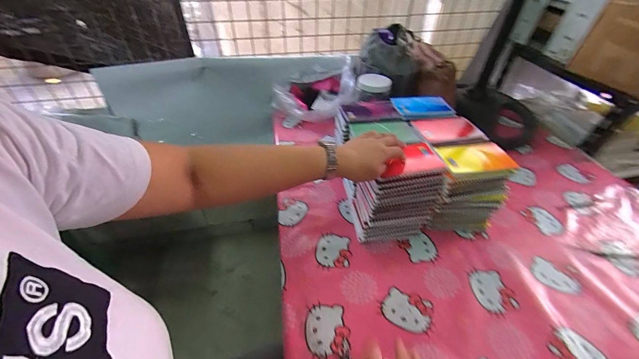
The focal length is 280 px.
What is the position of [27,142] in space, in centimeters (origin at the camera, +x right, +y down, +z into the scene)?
(-22.8, -2.9, 22.0)

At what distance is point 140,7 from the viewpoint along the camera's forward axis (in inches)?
32.76

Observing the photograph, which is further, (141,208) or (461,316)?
(461,316)

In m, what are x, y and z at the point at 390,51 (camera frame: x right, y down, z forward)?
(0.209, -0.376, 0.830)

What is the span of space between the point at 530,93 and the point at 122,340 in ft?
5.110

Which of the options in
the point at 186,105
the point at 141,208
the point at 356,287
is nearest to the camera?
the point at 141,208

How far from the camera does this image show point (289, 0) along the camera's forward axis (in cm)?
88.3

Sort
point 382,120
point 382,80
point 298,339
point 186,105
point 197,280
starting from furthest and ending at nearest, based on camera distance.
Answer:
point 197,280 → point 186,105 → point 382,80 → point 382,120 → point 298,339

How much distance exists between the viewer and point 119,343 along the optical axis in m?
0.221

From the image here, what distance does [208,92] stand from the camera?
983 millimetres

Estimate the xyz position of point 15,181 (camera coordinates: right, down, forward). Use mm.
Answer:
(-222, 2, 207)

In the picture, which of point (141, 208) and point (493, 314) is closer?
point (141, 208)

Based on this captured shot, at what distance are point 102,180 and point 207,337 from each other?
1.084 metres

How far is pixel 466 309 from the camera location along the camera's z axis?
503 mm

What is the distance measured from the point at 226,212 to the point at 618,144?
59.76 inches

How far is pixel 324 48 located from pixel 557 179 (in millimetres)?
815

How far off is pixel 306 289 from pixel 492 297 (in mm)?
340

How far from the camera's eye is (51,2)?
2.498ft

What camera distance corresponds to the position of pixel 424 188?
20.62 inches

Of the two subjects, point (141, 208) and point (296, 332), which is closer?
point (141, 208)

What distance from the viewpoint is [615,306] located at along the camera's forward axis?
504 mm

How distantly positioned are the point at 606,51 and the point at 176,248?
1.688m

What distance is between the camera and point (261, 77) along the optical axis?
99.7 centimetres
